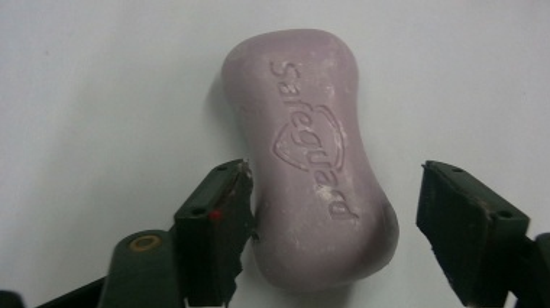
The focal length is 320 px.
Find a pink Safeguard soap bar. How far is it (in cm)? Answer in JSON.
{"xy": [326, 226], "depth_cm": 8.7}
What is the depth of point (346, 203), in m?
0.090
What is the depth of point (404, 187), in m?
0.134
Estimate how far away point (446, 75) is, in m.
0.146
